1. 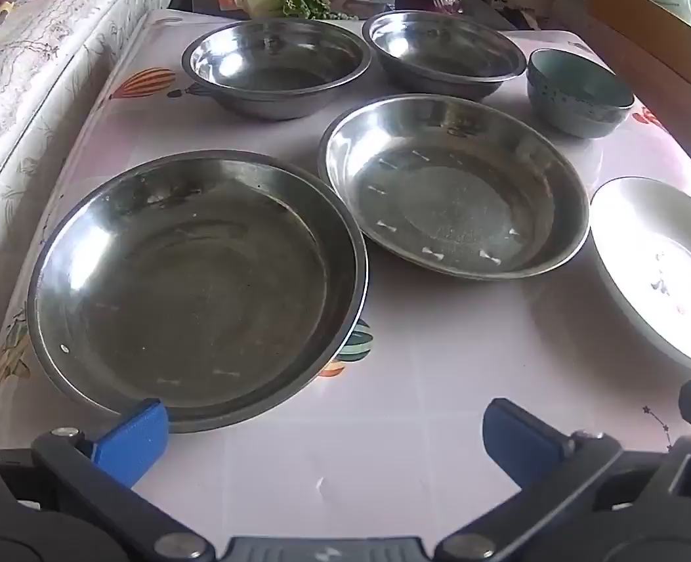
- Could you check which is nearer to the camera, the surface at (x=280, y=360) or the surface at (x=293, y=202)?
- the surface at (x=280, y=360)
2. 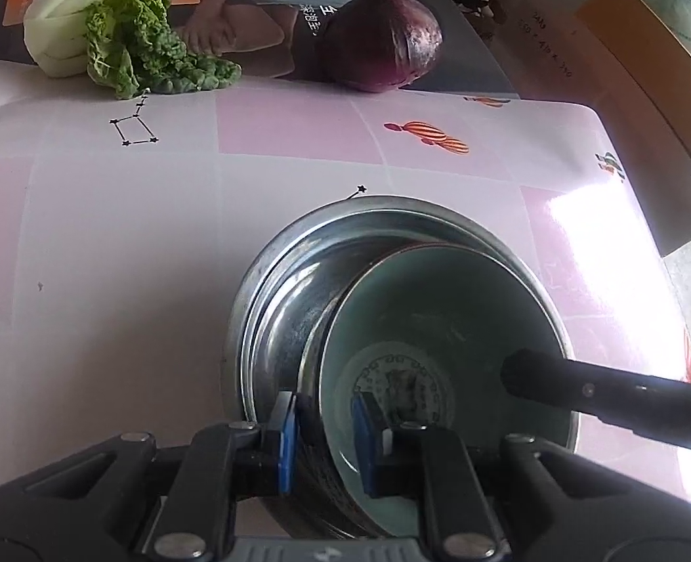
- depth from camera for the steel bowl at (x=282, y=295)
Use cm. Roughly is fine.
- 19 centimeters
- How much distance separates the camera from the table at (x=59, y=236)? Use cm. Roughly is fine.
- 21 centimeters
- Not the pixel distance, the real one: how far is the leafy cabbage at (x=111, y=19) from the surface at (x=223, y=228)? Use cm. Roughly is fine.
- 18 centimeters
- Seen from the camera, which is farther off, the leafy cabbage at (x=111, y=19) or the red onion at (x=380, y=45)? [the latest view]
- the red onion
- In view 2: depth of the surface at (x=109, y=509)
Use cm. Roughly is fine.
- 6 centimeters
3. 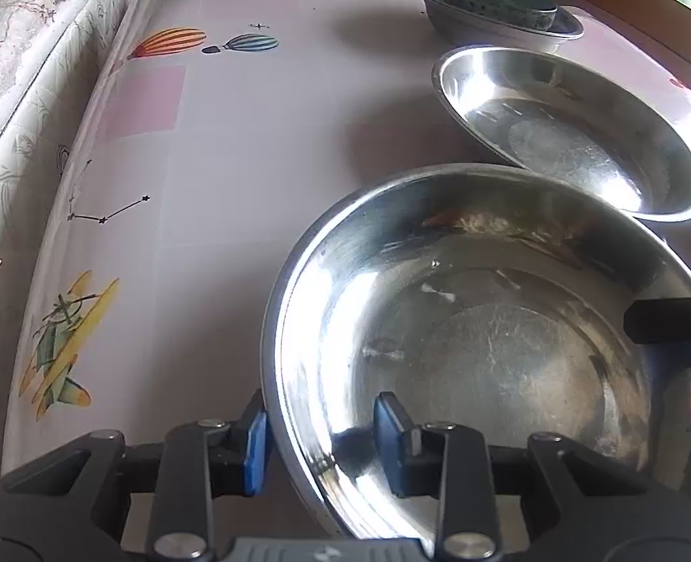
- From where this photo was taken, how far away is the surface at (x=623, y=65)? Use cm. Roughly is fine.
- 46 centimeters
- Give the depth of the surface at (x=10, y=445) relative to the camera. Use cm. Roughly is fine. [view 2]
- 17 centimeters
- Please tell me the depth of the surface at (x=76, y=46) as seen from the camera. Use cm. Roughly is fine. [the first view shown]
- 51 centimeters
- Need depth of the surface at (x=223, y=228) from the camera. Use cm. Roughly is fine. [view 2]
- 24 centimeters
